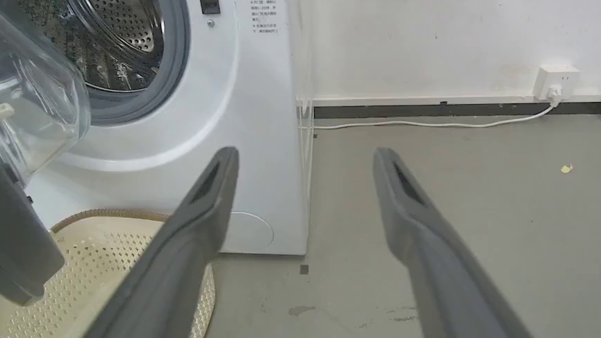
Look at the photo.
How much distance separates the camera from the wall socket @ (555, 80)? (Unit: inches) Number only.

36.5

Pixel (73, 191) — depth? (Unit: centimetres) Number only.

59.6

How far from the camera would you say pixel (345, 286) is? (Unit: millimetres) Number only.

640

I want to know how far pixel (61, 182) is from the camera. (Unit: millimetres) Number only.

583

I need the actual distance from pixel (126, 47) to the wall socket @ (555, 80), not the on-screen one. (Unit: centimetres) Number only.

107.2

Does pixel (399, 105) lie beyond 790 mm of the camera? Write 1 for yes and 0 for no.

1

